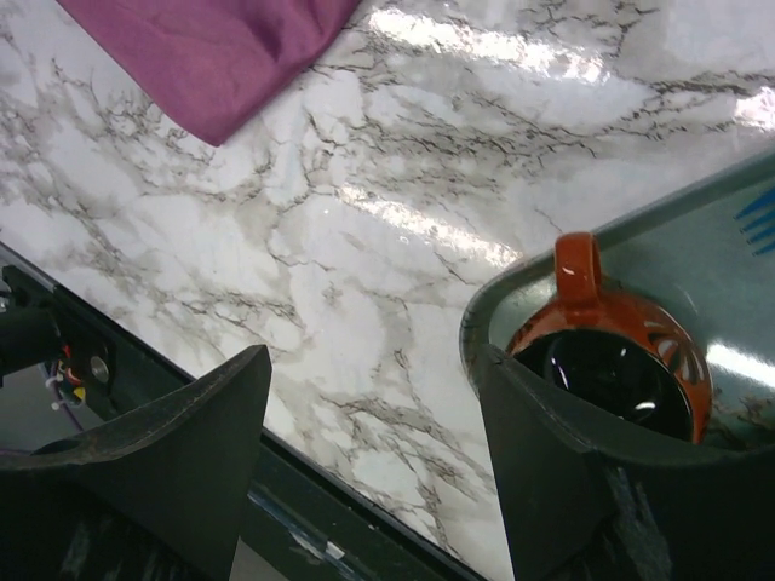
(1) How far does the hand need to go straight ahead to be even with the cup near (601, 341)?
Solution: 1.8 centimetres
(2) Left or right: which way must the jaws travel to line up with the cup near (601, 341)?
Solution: right
